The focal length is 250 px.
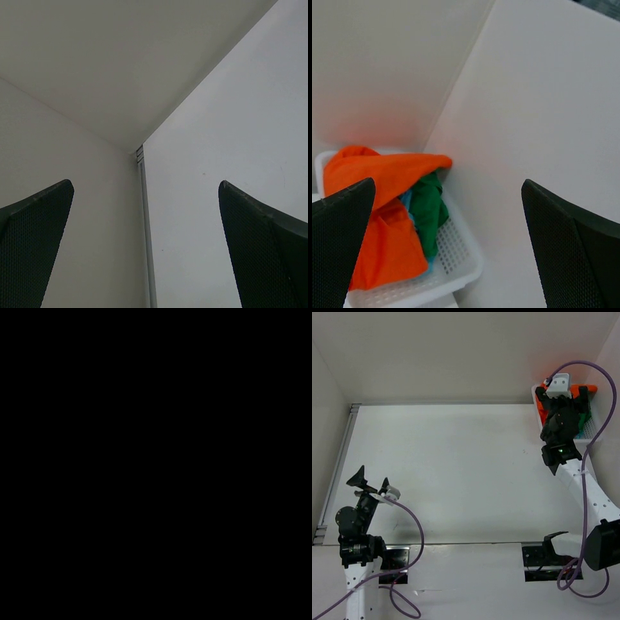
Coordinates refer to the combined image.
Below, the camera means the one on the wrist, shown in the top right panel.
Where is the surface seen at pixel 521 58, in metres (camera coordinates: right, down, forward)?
(0.095, -0.164, 0.431)

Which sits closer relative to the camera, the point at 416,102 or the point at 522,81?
the point at 522,81

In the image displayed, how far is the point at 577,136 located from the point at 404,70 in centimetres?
33.6

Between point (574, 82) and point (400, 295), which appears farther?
point (400, 295)

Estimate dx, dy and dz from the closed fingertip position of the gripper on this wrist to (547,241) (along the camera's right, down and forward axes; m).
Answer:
(0.046, 0.019, -0.041)

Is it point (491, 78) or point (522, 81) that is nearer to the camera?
point (522, 81)

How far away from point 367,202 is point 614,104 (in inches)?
12.49

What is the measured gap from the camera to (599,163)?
337mm

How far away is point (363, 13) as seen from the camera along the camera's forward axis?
0.38 meters

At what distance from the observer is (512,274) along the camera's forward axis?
0.45 m

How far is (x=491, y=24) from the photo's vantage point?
48.4 cm

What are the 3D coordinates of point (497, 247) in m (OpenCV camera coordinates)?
(0.059, 0.177, 0.479)

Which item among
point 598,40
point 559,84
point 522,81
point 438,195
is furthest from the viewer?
point 438,195

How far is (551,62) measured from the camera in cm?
38.8

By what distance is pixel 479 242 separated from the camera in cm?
51.7

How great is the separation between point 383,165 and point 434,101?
195 mm

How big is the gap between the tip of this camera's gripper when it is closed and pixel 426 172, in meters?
0.40

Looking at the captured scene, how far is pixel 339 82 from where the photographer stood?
0.44m

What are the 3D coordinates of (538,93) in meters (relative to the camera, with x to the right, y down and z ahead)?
(0.116, -0.098, 0.409)

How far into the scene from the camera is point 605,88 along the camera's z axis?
1.082 feet

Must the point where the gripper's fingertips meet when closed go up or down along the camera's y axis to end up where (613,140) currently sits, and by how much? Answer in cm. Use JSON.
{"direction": "up", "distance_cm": 3.6}

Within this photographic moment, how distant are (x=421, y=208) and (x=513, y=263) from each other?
8.55 inches

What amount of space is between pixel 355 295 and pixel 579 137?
0.46 meters

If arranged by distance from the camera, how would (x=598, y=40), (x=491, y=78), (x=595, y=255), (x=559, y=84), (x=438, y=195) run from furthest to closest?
(x=438, y=195) > (x=491, y=78) > (x=559, y=84) > (x=598, y=40) > (x=595, y=255)

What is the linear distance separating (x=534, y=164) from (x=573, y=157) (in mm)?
66

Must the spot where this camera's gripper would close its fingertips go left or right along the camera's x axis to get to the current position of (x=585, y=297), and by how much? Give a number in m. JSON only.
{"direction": "right", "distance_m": 0.048}

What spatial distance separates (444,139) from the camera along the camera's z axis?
620 mm
